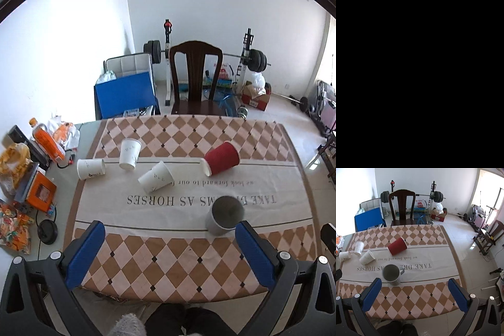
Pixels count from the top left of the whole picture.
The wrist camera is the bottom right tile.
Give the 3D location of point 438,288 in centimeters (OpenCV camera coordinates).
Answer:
(10.3, 20.0, 40.3)

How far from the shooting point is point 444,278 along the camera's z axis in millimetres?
439

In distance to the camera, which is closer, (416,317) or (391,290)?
(416,317)

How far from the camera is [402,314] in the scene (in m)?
0.302

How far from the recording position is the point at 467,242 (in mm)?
1759

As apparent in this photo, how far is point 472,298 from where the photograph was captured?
0.063 metres

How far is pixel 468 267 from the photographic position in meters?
1.339

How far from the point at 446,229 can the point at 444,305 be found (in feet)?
6.134

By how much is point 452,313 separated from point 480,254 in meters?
1.553

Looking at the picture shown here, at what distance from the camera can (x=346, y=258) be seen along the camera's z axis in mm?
410

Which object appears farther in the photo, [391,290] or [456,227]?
[456,227]

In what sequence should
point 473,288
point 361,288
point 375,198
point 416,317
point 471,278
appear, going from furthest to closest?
point 375,198 → point 471,278 → point 473,288 → point 361,288 → point 416,317

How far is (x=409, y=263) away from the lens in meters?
0.475

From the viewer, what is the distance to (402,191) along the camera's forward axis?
0.960 metres

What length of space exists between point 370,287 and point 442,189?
264.0cm

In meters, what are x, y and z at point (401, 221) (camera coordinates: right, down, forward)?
(-0.322, -0.537, 1.303)

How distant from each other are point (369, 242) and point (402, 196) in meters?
0.948
